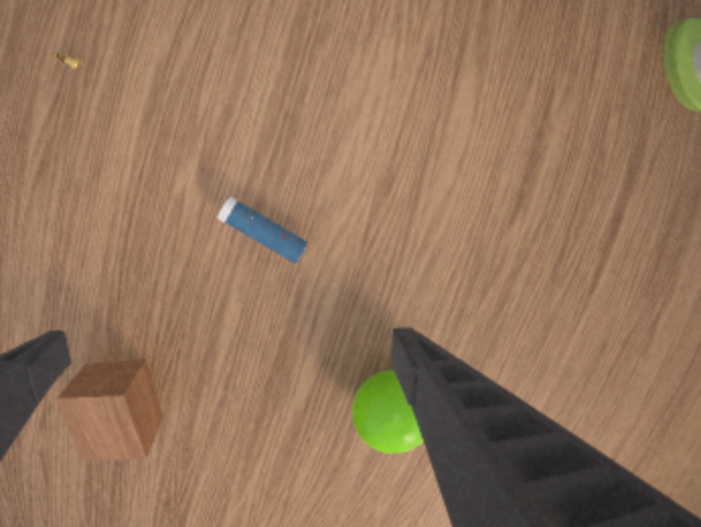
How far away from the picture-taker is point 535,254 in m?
0.365

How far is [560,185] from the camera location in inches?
13.85

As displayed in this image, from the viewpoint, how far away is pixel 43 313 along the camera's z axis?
1.072 ft

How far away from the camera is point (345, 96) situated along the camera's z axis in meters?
0.314

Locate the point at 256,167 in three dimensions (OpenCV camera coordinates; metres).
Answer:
(-0.067, -0.069, 0.320)

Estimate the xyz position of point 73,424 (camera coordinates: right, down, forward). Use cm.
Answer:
(-21.0, 12.6, 29.4)

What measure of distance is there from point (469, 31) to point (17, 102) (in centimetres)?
35.5

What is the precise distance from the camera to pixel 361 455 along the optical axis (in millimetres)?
398

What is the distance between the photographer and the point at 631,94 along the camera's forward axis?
1.111ft

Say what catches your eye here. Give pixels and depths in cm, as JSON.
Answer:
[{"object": "battery", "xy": [262, 230], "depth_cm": 31.4}, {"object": "cube", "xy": [112, 410], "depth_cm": 29.4}, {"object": "ball", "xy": [385, 414], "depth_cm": 31.8}]

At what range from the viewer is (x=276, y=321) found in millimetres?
353

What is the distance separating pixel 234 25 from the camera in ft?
0.952
